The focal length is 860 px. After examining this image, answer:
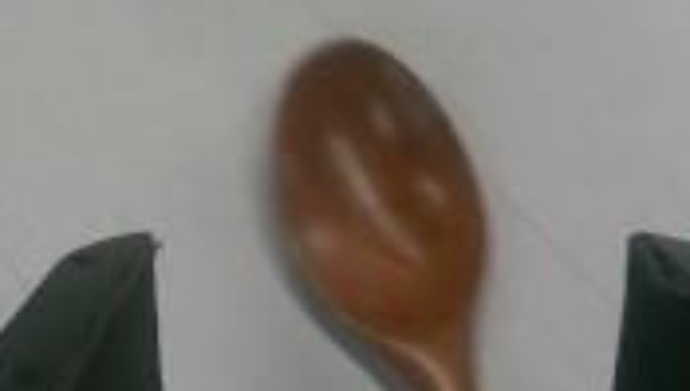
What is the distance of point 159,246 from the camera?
186 millimetres

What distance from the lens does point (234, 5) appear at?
211mm

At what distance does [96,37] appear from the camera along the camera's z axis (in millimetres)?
206

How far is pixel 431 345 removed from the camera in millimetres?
173

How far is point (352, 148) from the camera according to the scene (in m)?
0.187

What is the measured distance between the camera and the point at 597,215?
0.191 metres

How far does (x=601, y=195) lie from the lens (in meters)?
0.193

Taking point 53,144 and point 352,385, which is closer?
point 352,385

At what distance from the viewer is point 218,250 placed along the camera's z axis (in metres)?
0.186

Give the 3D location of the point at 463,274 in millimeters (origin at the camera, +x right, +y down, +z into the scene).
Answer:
(25, 17, 179)

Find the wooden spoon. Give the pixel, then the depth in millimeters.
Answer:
[408, 266], 178 millimeters

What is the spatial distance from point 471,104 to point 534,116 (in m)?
0.015

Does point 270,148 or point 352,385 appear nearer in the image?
point 352,385

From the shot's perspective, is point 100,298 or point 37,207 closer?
point 100,298

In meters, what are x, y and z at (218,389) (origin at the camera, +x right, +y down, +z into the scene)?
(-0.026, 0.040, 0.174)

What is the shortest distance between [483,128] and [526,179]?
0.016m

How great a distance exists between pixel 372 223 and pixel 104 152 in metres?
0.064

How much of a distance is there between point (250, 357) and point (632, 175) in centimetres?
9.4
